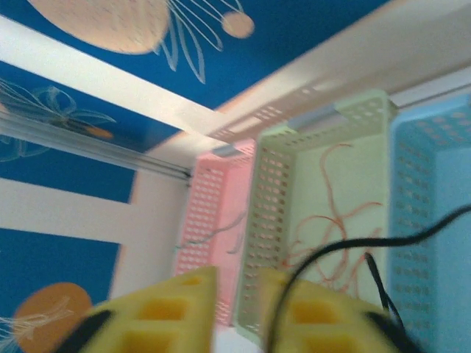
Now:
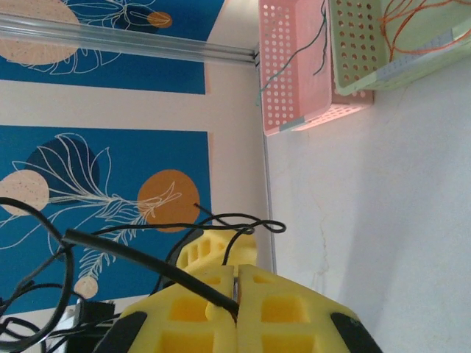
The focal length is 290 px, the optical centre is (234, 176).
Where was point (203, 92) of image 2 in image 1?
[127, 201]
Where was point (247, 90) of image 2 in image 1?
[173, 205]
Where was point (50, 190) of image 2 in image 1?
out of view
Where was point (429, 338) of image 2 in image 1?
out of view
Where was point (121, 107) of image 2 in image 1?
[30, 205]
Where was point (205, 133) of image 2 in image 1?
[117, 245]
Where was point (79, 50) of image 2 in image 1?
[0, 136]
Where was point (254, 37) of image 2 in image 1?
[190, 163]
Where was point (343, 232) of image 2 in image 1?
out of view
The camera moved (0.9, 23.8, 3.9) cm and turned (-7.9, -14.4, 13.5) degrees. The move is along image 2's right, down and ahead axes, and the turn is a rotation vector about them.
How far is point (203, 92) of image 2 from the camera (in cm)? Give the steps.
Same point in image 1: (127, 201)
Lens distortion: small
With the camera's turn undone = (127, 201) rotated by (7.9, 14.4, -13.5) degrees = (208, 175)
Disparity in y = 175 - 92 = 83 px
Pixels from centre = 175 - 176 = -1 px
Depth = (focal length * move down - pixels from centre * move ahead) / disparity = (290 * 23.8 - (-1) * 3.9) / 83 = (6902 - (-3.9)) / 83 = 6905.9 / 83 = 83.2 cm
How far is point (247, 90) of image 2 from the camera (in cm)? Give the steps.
Same point in image 1: (173, 205)
Lens distortion: small
With the camera's turn undone = (173, 205) rotated by (7.9, 14.4, -13.5) degrees = (250, 170)
Disparity in y = 170 - 90 = 80 px
Pixels from centre = 170 - 176 = -6 px
Depth = (focal length * move down - pixels from centre * move ahead) / disparity = (290 * 23.8 - (-6) * 3.9) / 80 = (6902 - (-23.4)) / 80 = 6925.4 / 80 = 86.6 cm
